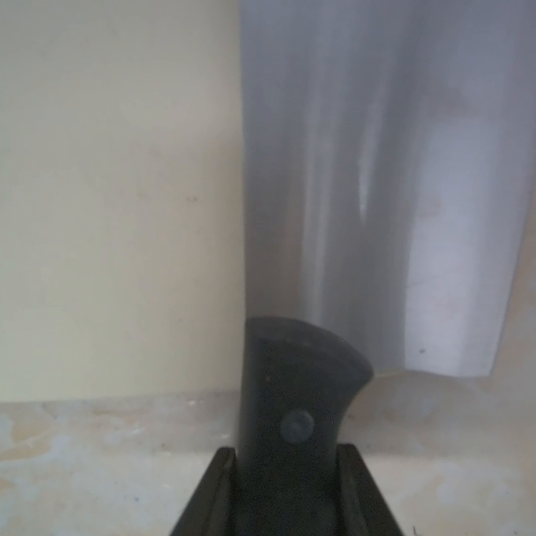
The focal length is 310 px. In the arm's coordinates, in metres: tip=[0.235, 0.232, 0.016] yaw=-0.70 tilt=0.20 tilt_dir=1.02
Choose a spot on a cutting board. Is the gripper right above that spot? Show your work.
Cutting board: pixel (31, 194)
Where the gripper would land: (283, 442)
Error right in the picture ≈ -0.060 m
Error up in the picture ≈ 0.068 m
Picture right, in the arm's axes = (cos(yaw), sin(yaw)) = (cos(-0.70), sin(-0.70)) = (0.765, -0.644)
Picture up, in the arm's axes = (-sin(yaw), cos(yaw)) = (0.644, 0.765)
Move = error right × picture right + error up × picture up = -0.060 × (0.765, -0.644) + 0.068 × (0.644, 0.765) = (-0.002, 0.091) m
Target = tip + move = (0.235, 0.232) + (-0.002, 0.091) = (0.233, 0.323) m
Length of the move = √((-0.002)² + 0.091²) = 0.091 m
Lined up (within 0.02 m)? 0.091 ≥ 0.02, so no
